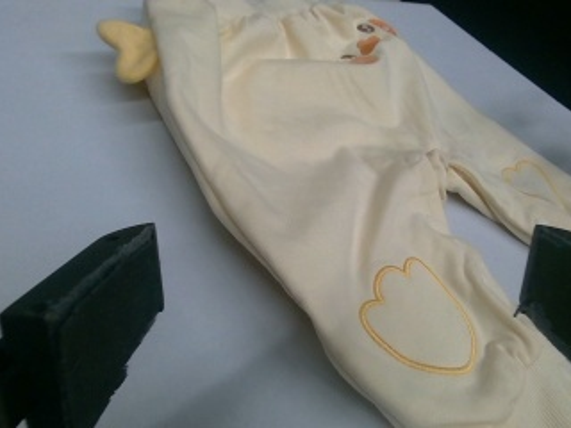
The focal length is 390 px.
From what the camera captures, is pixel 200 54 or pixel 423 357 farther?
pixel 200 54

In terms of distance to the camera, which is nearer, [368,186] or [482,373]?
[482,373]

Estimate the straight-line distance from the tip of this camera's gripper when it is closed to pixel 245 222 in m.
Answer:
0.064

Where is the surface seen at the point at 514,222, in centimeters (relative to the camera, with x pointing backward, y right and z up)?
(-26.7, 16.4, -0.6)

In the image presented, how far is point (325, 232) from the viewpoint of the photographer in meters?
0.183

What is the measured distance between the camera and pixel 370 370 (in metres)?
0.147

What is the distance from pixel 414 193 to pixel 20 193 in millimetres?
202

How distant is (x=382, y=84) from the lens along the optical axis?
1.059 feet

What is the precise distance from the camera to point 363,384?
5.67 inches

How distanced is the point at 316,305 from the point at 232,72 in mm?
184

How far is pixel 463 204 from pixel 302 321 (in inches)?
6.69

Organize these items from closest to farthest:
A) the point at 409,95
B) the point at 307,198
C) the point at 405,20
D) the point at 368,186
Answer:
the point at 307,198, the point at 368,186, the point at 409,95, the point at 405,20

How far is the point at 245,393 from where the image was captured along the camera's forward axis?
0.488 ft

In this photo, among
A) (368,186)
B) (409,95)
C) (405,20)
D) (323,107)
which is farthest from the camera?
(405,20)

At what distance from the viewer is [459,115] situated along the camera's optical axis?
0.360 m

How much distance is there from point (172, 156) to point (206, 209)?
0.040 meters

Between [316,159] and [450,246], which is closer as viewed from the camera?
[450,246]

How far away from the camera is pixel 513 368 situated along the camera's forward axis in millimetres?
167

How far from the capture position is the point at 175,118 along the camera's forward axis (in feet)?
0.636

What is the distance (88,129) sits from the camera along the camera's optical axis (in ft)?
0.677

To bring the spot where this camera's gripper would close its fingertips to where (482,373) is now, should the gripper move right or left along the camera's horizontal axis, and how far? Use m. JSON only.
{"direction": "right", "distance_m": 0.070}

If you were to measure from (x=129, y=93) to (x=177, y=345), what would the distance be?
0.511 feet

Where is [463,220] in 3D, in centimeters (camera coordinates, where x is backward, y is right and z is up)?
(-26.6, 12.5, -0.4)

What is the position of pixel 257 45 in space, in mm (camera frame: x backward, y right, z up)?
(-291, -20, 126)

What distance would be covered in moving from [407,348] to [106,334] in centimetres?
13.1

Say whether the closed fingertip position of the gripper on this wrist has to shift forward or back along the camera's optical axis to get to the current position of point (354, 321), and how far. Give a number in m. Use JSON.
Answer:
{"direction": "forward", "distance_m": 0.048}

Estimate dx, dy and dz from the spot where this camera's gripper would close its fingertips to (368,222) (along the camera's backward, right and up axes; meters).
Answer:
(-0.094, 0.029, 0.003)
